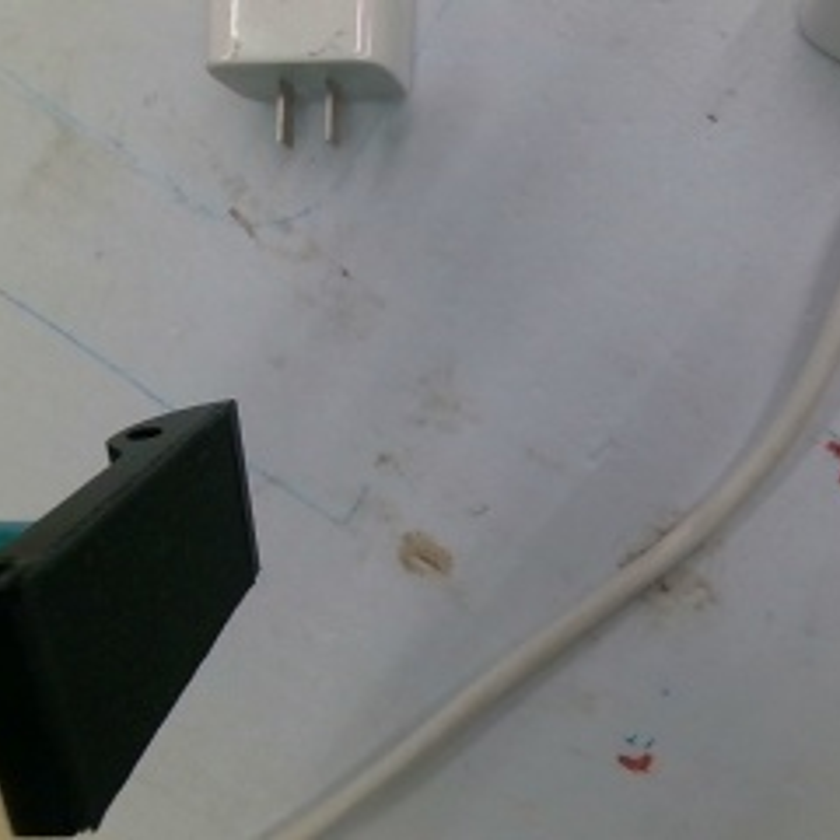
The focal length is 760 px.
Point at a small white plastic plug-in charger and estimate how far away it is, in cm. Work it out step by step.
Pixel: (295, 47)
Edges: (211, 73), (411, 73)
Size in the image = 411 − 211 = 200 px
True size ≈ 4.8 cm
Depth = focal length × true size ÷ size in the image = 760 × 4.8 ÷ 200 = 18.2 cm
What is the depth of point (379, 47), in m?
0.179
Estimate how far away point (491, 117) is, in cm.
19.8
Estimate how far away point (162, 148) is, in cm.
20.9
